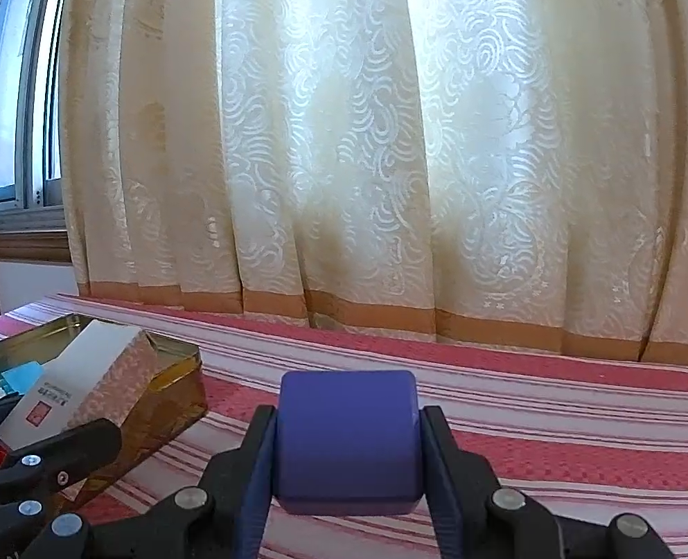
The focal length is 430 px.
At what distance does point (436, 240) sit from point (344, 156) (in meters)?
0.139

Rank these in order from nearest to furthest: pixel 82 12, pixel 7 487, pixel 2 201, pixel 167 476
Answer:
pixel 7 487
pixel 167 476
pixel 82 12
pixel 2 201

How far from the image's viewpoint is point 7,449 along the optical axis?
12.1 centimetres

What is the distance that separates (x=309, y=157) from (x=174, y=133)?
17.8cm

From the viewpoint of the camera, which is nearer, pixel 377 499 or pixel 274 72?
pixel 377 499

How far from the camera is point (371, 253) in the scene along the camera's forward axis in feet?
1.554

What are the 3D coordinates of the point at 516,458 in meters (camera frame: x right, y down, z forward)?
(0.123, 0.126, 0.266)

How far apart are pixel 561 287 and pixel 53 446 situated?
1.517ft

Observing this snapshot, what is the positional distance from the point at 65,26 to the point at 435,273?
69.9 centimetres

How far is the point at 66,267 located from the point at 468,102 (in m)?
0.741

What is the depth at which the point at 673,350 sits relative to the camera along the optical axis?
0.395m

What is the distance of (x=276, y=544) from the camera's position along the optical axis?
0.193 m

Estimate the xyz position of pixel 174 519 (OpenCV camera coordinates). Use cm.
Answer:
(-3.3, 4.5, 6.7)

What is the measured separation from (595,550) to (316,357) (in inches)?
15.36

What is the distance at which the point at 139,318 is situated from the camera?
540mm

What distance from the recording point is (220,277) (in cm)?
53.9

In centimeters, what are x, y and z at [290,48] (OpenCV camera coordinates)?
(-6.8, -29.6, 48.5)

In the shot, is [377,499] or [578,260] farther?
[578,260]

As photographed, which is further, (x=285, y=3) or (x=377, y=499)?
(x=285, y=3)

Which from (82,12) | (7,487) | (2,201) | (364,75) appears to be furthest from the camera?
(2,201)

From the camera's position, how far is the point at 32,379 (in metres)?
0.271

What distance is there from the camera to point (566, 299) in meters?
0.434

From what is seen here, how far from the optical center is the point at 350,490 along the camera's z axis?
0.317 feet
